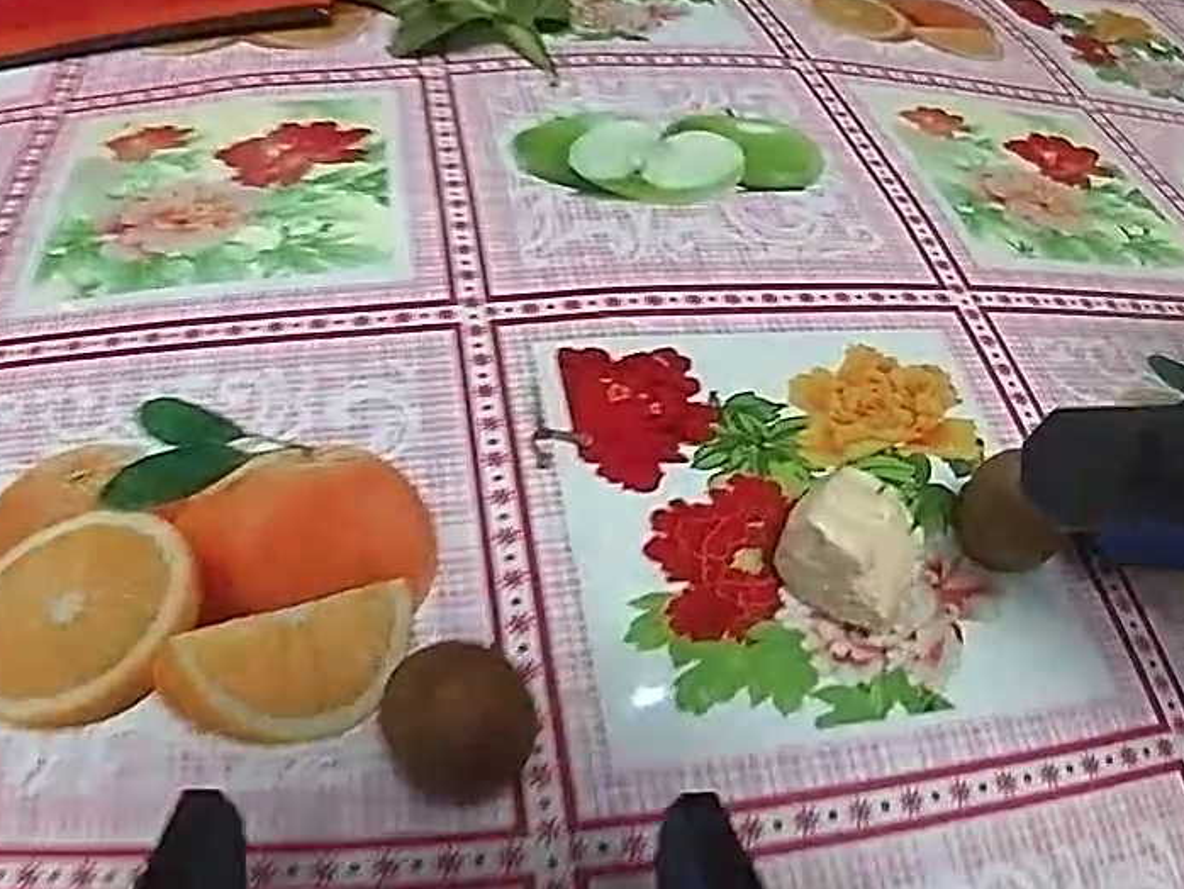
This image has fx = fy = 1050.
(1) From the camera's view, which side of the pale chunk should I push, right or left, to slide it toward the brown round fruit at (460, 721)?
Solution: Right.
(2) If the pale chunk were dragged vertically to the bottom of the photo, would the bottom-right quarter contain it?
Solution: Yes.
